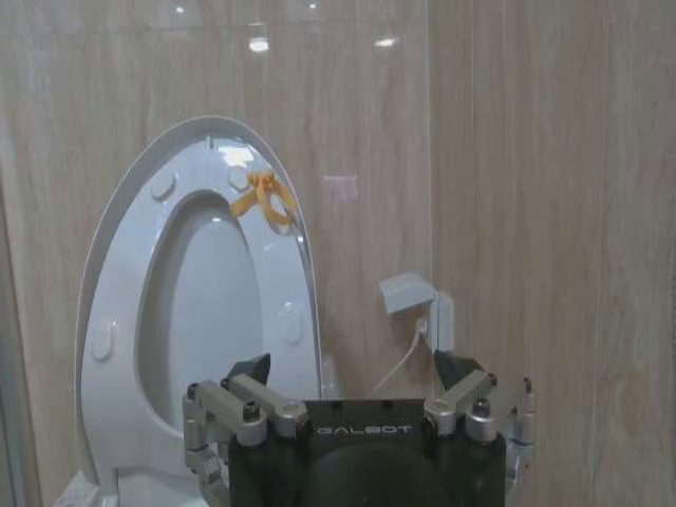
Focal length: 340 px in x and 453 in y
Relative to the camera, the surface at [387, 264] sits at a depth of 0.897 metres.
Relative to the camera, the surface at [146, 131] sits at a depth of 0.837 metres.
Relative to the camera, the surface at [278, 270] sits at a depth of 0.548 metres.
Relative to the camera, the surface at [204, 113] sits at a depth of 0.839 metres.
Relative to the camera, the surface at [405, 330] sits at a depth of 0.904 metres.
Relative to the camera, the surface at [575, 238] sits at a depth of 0.387 metres.
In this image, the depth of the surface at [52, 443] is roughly 0.861 metres.
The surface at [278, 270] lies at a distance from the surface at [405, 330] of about 0.464 metres.
